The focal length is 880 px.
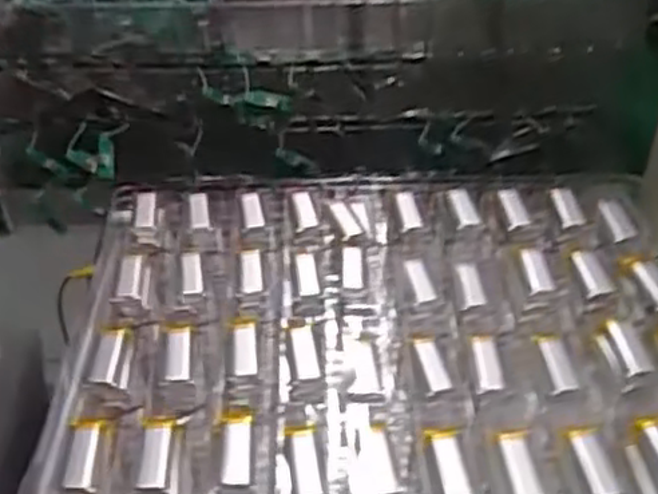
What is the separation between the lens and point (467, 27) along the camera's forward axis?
568 mm

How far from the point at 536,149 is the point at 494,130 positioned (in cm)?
3.4

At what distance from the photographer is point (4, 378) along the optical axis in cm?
76.2

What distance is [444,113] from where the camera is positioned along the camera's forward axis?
604 mm

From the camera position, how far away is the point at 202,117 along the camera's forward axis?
60.3 centimetres

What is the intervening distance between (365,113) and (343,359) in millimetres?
229

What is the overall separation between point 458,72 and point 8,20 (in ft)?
0.963

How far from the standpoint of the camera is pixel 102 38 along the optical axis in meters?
0.588

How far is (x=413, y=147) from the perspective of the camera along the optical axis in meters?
0.615

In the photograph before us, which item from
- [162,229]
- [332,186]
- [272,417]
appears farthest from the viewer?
[332,186]

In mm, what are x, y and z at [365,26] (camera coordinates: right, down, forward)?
(22, -137, 567)

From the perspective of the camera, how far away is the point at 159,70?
0.585 metres

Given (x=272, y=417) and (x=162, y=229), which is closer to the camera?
(x=272, y=417)

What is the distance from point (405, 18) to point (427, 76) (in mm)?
43

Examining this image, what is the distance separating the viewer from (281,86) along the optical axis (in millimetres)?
582

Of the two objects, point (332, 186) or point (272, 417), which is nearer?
point (272, 417)

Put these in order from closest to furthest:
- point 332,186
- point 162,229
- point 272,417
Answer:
1. point 272,417
2. point 162,229
3. point 332,186

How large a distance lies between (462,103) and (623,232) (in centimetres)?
14.6

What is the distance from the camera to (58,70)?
588 millimetres

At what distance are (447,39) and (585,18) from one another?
8.5cm

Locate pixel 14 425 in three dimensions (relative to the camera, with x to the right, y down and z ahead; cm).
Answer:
(-28.8, 16.2, 77.9)

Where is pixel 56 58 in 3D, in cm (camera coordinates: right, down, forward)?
(-18.2, -12.5, 59.0)
